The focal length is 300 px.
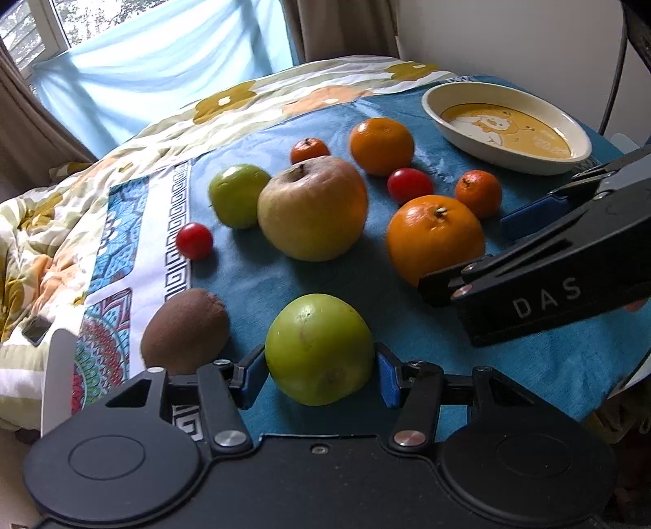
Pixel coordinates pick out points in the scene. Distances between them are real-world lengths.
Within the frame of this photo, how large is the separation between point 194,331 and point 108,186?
37.82 inches

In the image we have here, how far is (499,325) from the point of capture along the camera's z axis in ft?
0.299

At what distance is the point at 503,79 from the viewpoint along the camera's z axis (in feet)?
1.199

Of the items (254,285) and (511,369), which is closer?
(511,369)

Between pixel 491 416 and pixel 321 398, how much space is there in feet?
0.256

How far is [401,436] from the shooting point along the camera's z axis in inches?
2.47

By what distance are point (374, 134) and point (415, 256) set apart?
12.9 centimetres

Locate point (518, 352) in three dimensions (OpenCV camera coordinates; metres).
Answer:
(0.113, 0.040, 0.144)

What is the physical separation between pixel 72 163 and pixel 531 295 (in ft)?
5.966

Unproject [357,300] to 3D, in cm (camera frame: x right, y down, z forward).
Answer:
(2.3, 1.1, 18.8)

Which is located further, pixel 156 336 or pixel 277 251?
pixel 277 251

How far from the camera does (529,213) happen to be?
16.1 centimetres

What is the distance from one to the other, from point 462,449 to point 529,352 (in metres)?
0.125

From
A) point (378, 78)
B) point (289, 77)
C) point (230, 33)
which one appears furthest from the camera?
point (230, 33)

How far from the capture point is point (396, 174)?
21.6 centimetres

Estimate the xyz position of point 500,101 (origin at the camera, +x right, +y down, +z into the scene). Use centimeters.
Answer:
(24.0, -24.1, 29.9)

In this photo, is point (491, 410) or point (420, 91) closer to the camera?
point (491, 410)

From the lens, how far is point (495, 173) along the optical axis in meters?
0.231

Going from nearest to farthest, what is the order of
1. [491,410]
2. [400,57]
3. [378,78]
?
[491,410] < [378,78] < [400,57]

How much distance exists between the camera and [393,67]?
92.3 cm

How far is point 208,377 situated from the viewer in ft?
0.307

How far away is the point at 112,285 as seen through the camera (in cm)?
24.3

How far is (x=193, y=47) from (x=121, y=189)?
1.291 meters
